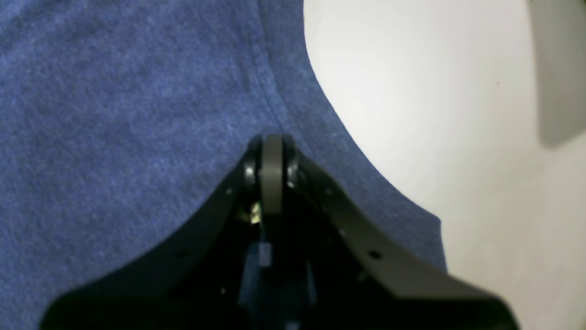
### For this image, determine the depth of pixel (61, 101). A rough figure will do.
Estimated at 12 centimetres.

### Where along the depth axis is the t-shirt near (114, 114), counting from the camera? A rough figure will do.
That's 12 centimetres.

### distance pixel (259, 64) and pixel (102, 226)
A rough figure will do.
It's about 11 centimetres.

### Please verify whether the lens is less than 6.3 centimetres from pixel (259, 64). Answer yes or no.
No

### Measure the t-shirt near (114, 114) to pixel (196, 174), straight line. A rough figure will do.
I get 5 centimetres.

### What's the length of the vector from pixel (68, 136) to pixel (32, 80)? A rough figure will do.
Approximately 3 centimetres.

